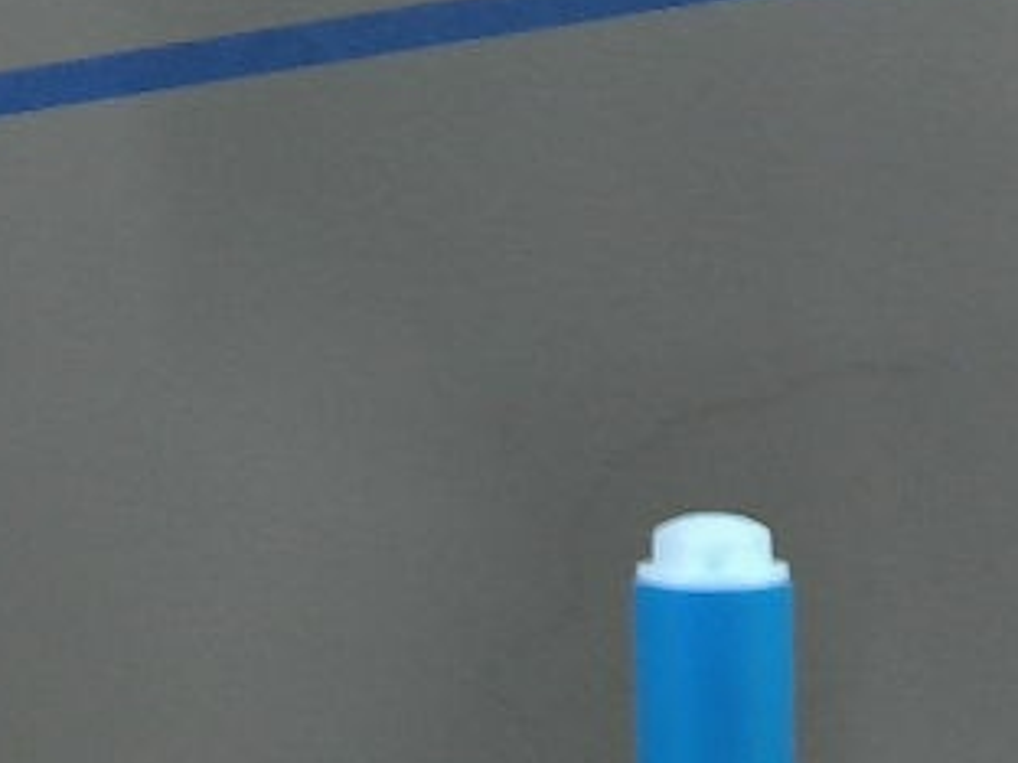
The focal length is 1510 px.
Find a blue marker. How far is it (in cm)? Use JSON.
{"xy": [709, 588], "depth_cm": 15.5}
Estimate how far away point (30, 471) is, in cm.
33.1
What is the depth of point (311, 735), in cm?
32.0
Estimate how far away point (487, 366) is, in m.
0.329
